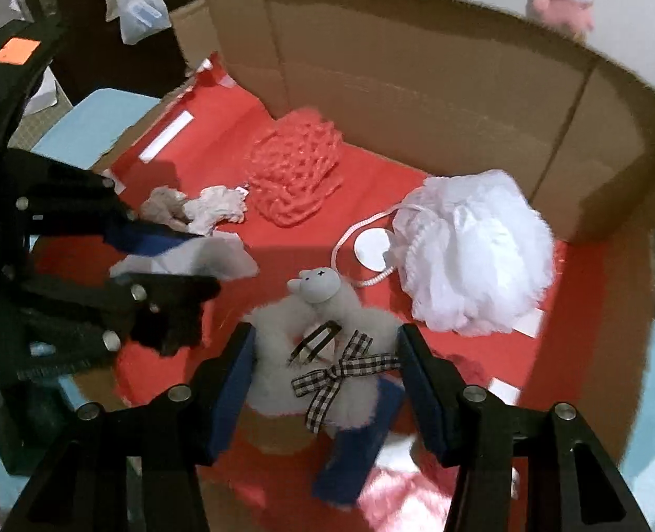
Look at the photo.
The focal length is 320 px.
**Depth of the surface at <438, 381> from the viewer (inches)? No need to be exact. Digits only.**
3

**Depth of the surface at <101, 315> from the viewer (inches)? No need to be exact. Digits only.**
4

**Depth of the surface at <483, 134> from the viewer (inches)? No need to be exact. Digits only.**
7

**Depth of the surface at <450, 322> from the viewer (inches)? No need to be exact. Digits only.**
6

